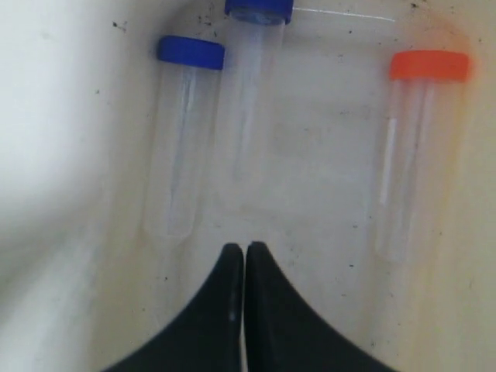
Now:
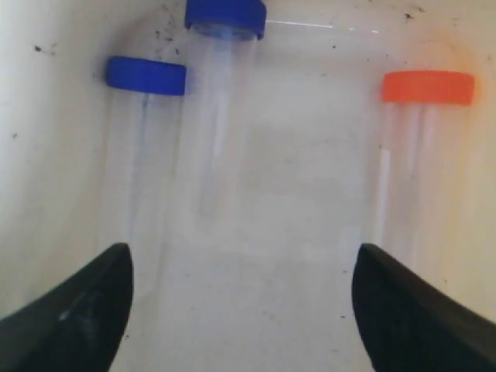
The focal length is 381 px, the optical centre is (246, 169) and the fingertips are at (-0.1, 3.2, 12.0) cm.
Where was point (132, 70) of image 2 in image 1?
[180, 47]
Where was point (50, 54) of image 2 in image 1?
[122, 30]
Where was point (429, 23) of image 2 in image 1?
[432, 11]
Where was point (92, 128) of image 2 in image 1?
[147, 95]
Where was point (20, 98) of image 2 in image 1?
[102, 63]
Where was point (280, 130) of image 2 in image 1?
[302, 103]
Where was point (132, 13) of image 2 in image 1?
[181, 0]
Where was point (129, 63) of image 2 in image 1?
[177, 41]
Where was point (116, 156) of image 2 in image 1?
[164, 121]
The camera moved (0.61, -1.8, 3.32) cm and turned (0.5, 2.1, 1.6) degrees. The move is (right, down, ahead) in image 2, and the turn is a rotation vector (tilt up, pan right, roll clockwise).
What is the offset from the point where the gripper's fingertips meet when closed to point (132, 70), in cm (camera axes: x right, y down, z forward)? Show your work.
Same point in image 1: (180, 47)
Lens distortion: small
Without the rotation = (180, 47) rotated by (-0.5, -2.1, -1.6) degrees = (162, 52)
Disparity in x = 162 - 132 = 30 px
Pixels from centre = 162 - 246 = -84 px
Depth = (focal length * move right - pixels from centre * move ahead) / disparity = (381 * 0.61 - (-84) * 3.32) / 30 = (232.41 - (-278.88)) / 30 = 511.29 / 30 = 17.0 cm
Right of the camera = (x - centre x) * depth / focal length = (132 - 246) * 17.0 / 381 = -5.1 cm
Down from the camera = (y - centre y) * depth / focal length = (70 - 169) * 17.0 / 381 = -4.4 cm
From the fingertips = (right, down, depth) - fingertips = (-5.1, -4.4, 17.0) - (-0.1, 3.2, 12.0) = (-5.0, -7.6, 5.0) cm
If I closed now, would that point be between the fingertips? no
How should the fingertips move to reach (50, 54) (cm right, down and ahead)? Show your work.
Same point in image 1: (122, 30)
Lens distortion: small
Without the rotation = (122, 30) rotated by (-0.5, -2.1, -1.6) degrees = (103, 36)
Disparity in x = 103 - 50 = 53 px
Pixels from centre = 103 - 246 = -143 px
Depth = (focal length * move right - pixels from centre * move ahead) / disparity = (381 * 0.61 - (-143) * 3.32) / 53 = (232.41 - (-474.76)) / 53 = 707.17 / 53 = 13.3 cm
Right of the camera = (x - centre x) * depth / focal length = (50 - 246) * 13.3 / 381 = -6.8 cm
Down from the camera = (y - centre y) * depth / focal length = (54 - 169) * 13.3 / 381 = -4.0 cm
From the fingertips = (right, down, depth) - fingertips = (-6.8, -4.0, 13.3) - (-0.1, 3.2, 12.0) = (-6.7, -7.2, 1.3) cm
If I closed now, would that point be between the fingertips? no
